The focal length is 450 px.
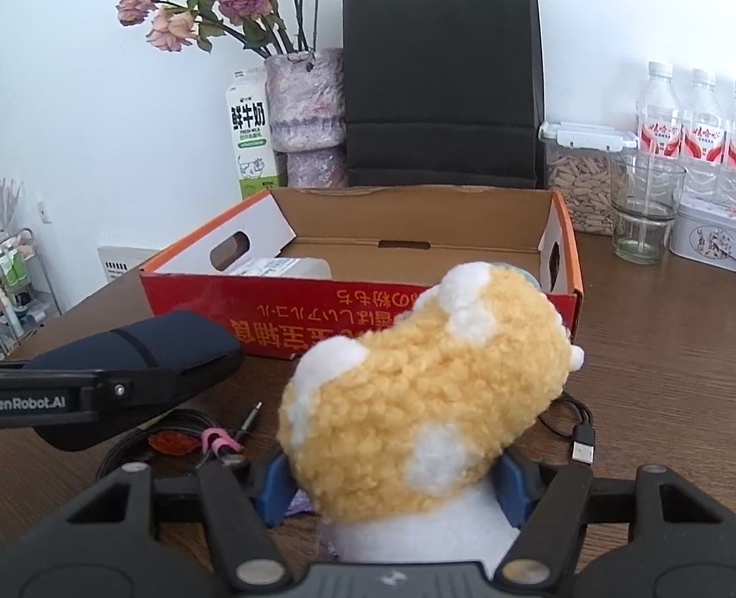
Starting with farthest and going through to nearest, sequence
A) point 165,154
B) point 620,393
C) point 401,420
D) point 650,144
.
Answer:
point 165,154
point 650,144
point 620,393
point 401,420

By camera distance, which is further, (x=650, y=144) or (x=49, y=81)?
(x=49, y=81)

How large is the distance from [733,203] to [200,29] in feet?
2.526

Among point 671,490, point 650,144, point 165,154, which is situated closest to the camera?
point 671,490

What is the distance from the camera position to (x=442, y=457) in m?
0.097

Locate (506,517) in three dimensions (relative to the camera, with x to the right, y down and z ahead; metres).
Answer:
(0.033, 0.052, 0.095)

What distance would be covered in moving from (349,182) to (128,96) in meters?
0.710

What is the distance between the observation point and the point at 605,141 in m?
0.438

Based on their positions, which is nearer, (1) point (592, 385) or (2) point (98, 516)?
(2) point (98, 516)

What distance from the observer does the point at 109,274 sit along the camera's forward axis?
1265 mm

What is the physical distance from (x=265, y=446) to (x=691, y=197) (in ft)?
1.732

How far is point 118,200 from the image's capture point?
1092 mm

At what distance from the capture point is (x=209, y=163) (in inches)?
34.72

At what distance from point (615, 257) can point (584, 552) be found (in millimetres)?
368

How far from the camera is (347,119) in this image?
584 mm

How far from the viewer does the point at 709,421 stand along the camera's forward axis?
8.74 inches

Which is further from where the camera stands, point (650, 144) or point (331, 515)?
point (650, 144)

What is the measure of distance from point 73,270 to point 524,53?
157.1 centimetres

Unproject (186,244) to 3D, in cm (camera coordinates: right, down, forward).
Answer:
(-16.7, -5.2, 39.1)

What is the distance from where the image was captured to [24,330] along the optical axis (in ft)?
4.740

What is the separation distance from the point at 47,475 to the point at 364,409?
0.919 ft

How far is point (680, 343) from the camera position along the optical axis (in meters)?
0.297

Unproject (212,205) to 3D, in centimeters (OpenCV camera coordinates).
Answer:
(-33.9, -20.6, 93.3)
